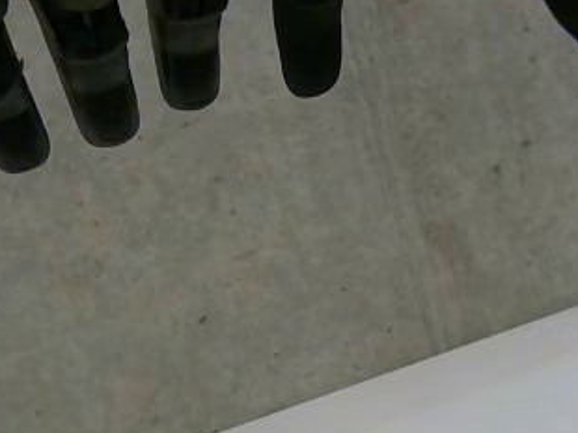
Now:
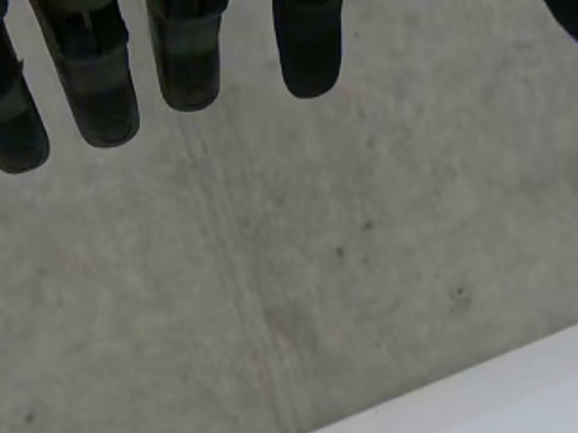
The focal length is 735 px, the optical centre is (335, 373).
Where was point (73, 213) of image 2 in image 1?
[248, 124]
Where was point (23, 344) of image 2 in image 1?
[199, 249]
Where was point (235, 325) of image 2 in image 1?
[394, 239]
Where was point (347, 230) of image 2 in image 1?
[505, 147]
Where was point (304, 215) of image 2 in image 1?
[464, 131]
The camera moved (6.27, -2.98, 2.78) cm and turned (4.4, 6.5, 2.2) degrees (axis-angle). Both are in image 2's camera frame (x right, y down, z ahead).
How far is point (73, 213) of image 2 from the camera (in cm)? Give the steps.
Match in image 1: (248, 124)
Lens distortion: small
Without the rotation = (248, 124) rotated by (-4.4, -6.5, -2.2) degrees = (156, 186)
Disparity in x = 156 − 73 = 83 px
Pixels from centre = 156 − 335 = -179 px
Depth = (focal length × move right − pixels from centre × move ahead) ÷ disparity = (735 × 6.27 − (-179) × 2.78) ÷ 83 = (4608.45 − (-497.62)) ÷ 83 = 5106.07 ÷ 83 = 61.5 cm
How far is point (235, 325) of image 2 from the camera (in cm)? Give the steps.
Match in image 1: (394, 239)
Lens distortion: small
Without the rotation = (394, 239) rotated by (-4.4, -6.5, -2.2) degrees = (306, 296)
Disparity in x = 306 − 235 = 71 px
Pixels from centre = 306 − 335 = -29 px
Depth = (focal length × move right − pixels from centre × move ahead) ÷ disparity = (735 × 6.27 − (-29) × 2.78) ÷ 71 = (4608.45 − (-80.62)) ÷ 71 = 4689.07 ÷ 71 = 66.0 cm
